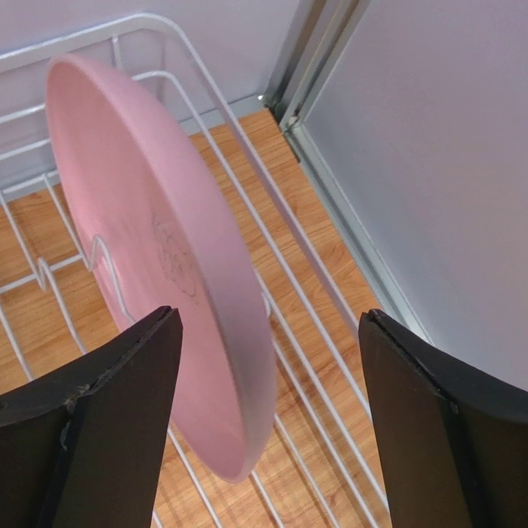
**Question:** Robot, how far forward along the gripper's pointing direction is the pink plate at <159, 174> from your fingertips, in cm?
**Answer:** about 2.3 cm

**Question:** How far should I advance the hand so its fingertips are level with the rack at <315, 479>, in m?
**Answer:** about 0.006 m

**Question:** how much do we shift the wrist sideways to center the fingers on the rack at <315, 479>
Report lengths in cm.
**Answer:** right by 3.1 cm

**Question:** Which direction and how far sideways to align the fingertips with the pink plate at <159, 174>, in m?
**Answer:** left by 0.031 m

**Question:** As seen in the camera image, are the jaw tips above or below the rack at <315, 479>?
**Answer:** above

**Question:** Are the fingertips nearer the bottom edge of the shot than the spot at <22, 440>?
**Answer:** no

